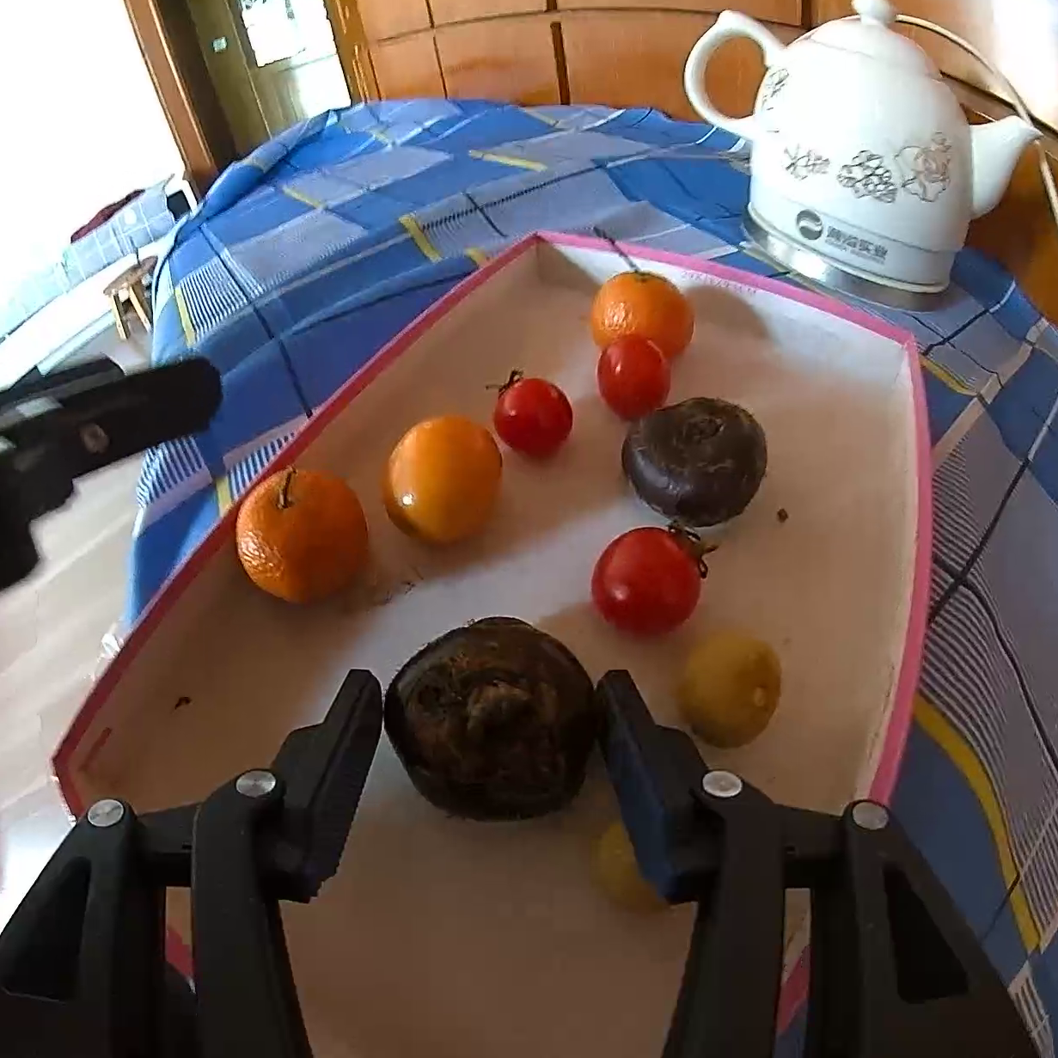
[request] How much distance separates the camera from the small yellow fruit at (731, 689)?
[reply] 10.4 cm.
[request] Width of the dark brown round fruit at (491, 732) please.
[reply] 4.4 cm.
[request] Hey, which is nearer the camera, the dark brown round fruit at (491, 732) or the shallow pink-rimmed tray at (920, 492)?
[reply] The dark brown round fruit.
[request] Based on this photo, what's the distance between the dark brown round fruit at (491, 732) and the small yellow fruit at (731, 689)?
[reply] 5.4 cm.
